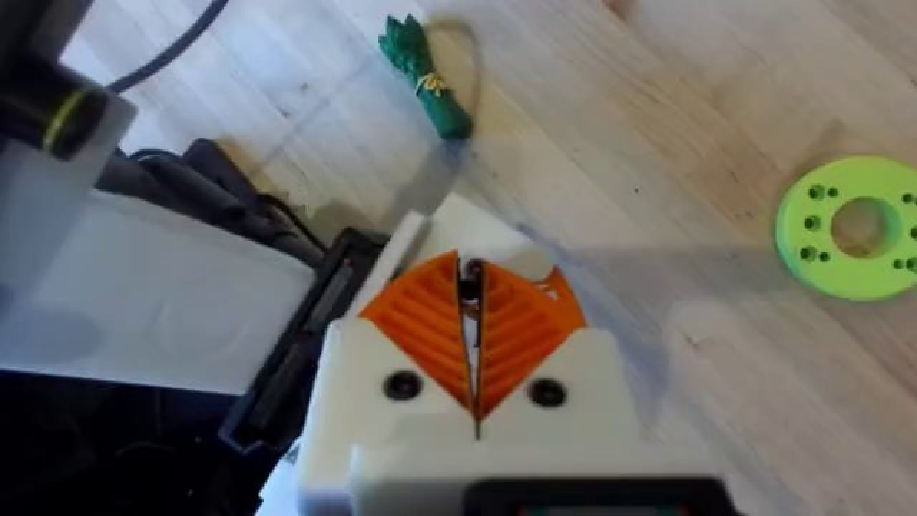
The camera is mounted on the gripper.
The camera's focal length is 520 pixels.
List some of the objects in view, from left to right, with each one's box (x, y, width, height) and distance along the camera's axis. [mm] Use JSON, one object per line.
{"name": "green tied bundle", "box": [378, 16, 95, 123], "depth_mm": 376}
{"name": "green plastic ring", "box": [775, 156, 142, 145], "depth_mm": 325}

